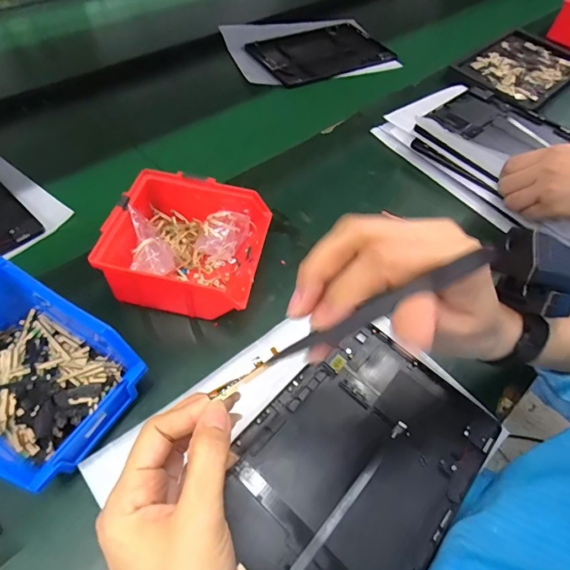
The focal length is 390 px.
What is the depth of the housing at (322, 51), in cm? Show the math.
Edges: (245, 45), (399, 64)
Physical span ≈ 27.8 cm
Span in pixels = √((399 − 245)² + (64 − 45)²) = 155 px
Distance from the camera = focal length × physical span ÷ span in pixels = 390 × 27.8 ÷ 155 = 69.9 cm
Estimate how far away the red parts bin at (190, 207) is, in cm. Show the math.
Edges: (101, 227), (256, 272)
Physical span ≈ 15.5 cm
Span in pixels = √((256 − 101)² + (272 − 227)²) = 161 px
Distance from the camera = focal length × physical span ÷ span in pixels = 390 × 15.5 ÷ 161 = 37.5 cm
